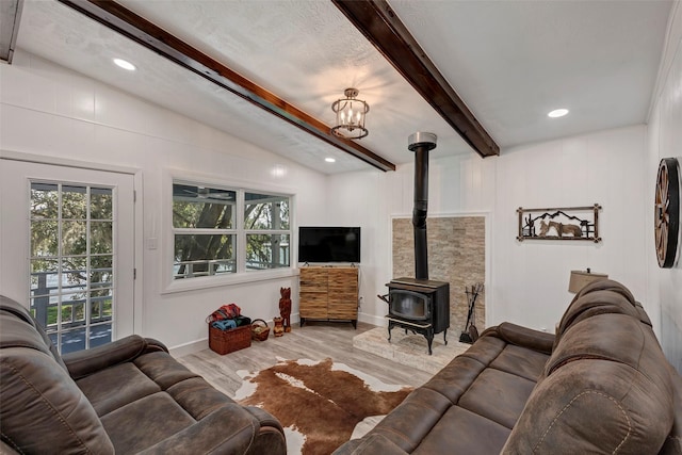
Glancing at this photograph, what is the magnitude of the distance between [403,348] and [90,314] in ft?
10.4

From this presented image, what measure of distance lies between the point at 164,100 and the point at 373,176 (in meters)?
2.89

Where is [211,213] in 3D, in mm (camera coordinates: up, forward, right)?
(178, 3910, -1665)

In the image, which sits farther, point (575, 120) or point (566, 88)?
point (575, 120)

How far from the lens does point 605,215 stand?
9.79 ft

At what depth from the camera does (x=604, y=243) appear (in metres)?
2.99

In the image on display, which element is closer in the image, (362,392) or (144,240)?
(362,392)

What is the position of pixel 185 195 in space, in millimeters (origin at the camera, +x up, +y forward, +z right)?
(387, 3682, -1877)

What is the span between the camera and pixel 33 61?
2588 mm

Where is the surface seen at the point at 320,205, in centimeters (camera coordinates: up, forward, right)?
(38, 520, -36)

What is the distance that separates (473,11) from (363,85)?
1.03 meters

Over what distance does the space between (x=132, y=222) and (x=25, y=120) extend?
114 cm

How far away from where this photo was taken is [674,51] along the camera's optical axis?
1.60 meters

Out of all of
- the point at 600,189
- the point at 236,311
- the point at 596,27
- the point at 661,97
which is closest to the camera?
the point at 596,27

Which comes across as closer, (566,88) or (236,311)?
(566,88)

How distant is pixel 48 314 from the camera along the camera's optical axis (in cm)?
266

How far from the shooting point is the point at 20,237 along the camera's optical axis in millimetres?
2496

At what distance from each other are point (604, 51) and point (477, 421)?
2.26 m

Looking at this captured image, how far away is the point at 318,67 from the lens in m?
2.37

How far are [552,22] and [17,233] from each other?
4083 mm

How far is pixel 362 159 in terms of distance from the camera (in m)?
4.13

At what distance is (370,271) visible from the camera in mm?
4777

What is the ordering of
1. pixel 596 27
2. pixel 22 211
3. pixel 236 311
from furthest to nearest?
pixel 236 311
pixel 22 211
pixel 596 27
